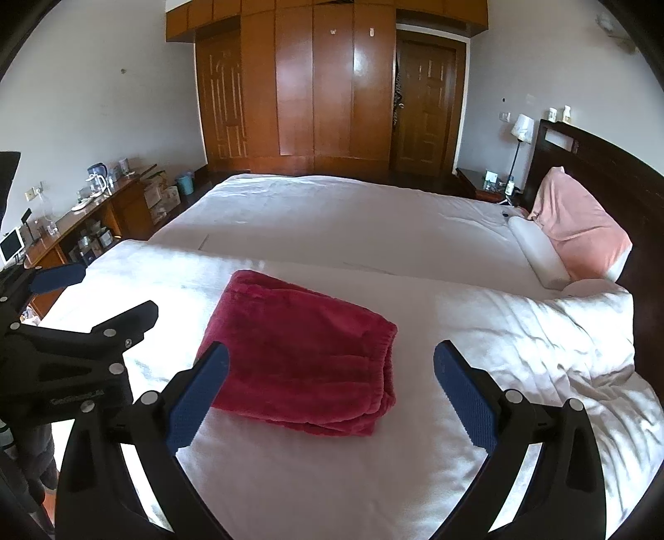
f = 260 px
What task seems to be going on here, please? It looks like a gripper is being used to fold or tidy a red cloth on a bed.
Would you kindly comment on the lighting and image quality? The room is fairly evenly and brightly lit, and the picture is reasonably clear, with wide-angle distortion and dark corners.
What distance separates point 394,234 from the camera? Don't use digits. One hundred thirteen centimetres.
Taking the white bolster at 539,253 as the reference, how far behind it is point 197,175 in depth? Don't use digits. Two hundred twenty-four centimetres.
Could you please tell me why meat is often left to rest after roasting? Resting lets the juices settle back through the meat, so less is lost when it is carved.
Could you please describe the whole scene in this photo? A bedroom is shown with a large bed covered in white bedding, and a folded red plush cloth lies on it between two dark gripper fingers. A pink pillow rests by the dark headboard on the right, near a small lamp on a bedside table. Brown wooden cupboards and doors line the far wall, and a cluttered wooden desk or cabinet stands on the left.
